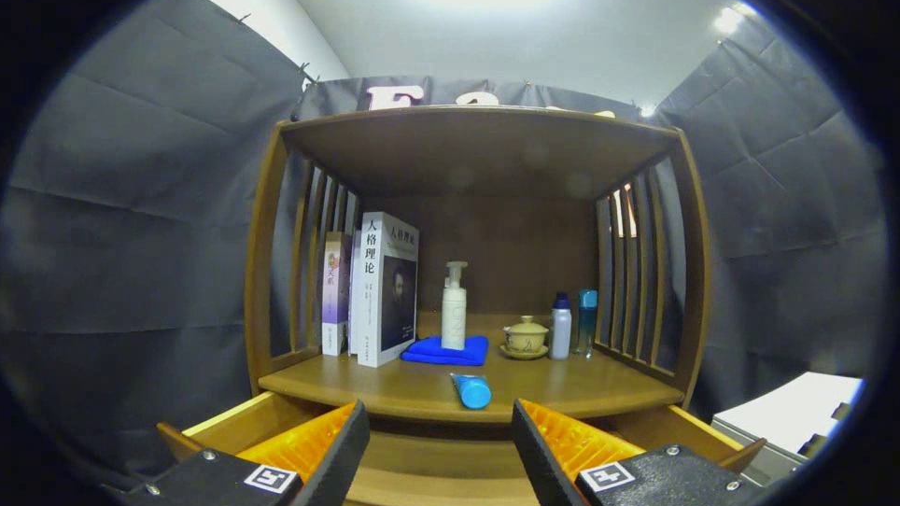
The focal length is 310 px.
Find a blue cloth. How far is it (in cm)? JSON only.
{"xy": [427, 351], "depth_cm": 49.1}
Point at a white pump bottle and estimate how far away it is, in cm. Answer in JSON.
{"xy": [452, 293], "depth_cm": 53.8}
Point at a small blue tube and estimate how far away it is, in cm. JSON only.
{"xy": [472, 388], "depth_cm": 29.2}
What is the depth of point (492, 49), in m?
1.659
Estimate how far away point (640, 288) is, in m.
0.399
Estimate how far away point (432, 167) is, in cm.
50.3
